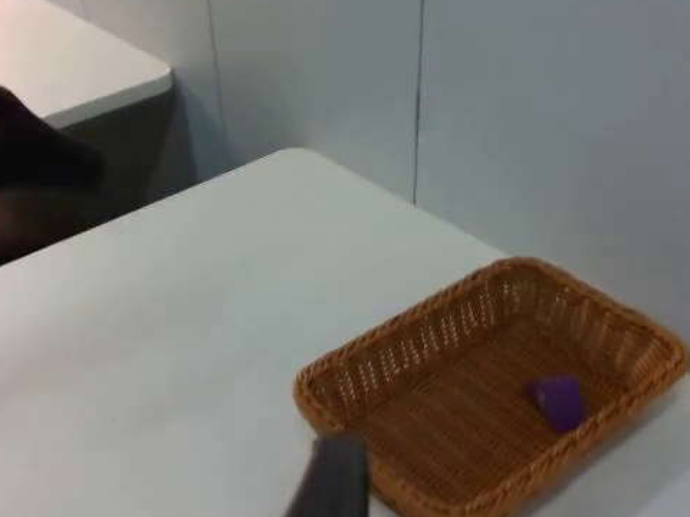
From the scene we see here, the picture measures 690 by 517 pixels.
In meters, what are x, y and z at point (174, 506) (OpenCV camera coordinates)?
(-0.132, 0.193, 0.681)

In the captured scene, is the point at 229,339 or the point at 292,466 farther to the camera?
the point at 229,339

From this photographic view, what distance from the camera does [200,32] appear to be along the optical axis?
4.232 feet

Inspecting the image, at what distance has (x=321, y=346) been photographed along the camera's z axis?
839 mm

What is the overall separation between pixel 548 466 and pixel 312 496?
0.570m

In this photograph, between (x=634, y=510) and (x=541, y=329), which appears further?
(x=541, y=329)

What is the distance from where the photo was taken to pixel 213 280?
92.9 centimetres

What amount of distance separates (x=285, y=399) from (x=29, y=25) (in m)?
1.081

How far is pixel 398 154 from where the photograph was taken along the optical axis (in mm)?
1055

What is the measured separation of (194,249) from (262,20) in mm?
360

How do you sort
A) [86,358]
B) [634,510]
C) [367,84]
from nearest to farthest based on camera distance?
[634,510], [86,358], [367,84]

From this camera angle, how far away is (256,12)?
1163 millimetres

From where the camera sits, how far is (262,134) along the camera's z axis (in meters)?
1.272

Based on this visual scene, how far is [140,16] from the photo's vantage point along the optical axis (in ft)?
4.639

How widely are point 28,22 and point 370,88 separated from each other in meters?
0.830

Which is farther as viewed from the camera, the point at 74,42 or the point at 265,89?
the point at 74,42

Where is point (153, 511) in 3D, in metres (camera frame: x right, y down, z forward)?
(-0.148, 0.196, 0.677)

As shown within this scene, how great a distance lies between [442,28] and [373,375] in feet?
1.273

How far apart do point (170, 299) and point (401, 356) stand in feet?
0.875

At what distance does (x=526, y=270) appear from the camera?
2.781 feet

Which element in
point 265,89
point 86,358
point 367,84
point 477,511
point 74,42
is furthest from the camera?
point 74,42

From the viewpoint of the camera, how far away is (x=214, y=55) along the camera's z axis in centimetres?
128.7

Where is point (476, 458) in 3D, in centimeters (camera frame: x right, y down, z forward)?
(10.6, 16.2, 71.1)
